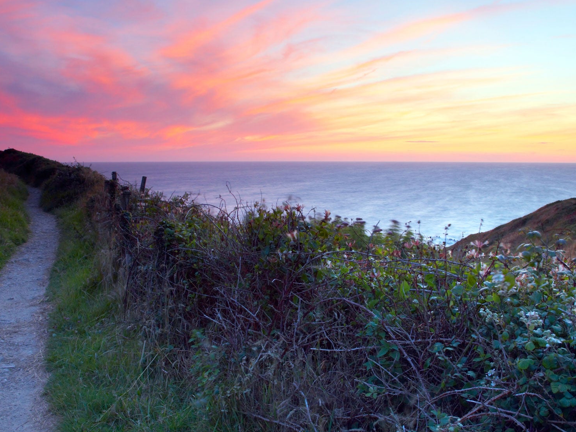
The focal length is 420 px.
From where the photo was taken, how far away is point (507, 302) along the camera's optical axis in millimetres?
2925

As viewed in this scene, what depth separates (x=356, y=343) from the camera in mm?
3637

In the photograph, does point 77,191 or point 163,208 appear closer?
point 163,208

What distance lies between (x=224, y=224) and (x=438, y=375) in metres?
3.02

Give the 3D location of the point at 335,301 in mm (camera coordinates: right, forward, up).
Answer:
(434, 3930, -804)

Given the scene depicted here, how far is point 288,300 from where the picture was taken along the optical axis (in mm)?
4177

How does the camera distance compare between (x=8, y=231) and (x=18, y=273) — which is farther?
(x=8, y=231)

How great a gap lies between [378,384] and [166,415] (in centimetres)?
195

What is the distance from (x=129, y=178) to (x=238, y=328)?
77.0 meters

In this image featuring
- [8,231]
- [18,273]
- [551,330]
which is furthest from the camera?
[8,231]

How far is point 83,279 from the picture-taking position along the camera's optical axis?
7.41 meters

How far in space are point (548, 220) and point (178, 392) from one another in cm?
1276

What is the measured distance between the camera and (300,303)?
4053 millimetres

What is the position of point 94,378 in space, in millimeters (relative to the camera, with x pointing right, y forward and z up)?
(-2164, 4432, -1817)

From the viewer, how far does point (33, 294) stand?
7682 millimetres

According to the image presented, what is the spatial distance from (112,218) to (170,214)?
267 cm

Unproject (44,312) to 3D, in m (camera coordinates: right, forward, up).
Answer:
(-4.15, 6.76, -1.65)

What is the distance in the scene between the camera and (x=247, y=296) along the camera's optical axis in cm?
437

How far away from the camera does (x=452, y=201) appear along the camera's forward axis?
34937 mm

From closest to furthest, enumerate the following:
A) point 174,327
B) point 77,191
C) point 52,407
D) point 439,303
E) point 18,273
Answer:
point 439,303
point 52,407
point 174,327
point 18,273
point 77,191

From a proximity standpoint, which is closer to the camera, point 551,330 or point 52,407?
point 551,330

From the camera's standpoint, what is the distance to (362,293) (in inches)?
153

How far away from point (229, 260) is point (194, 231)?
1050 millimetres
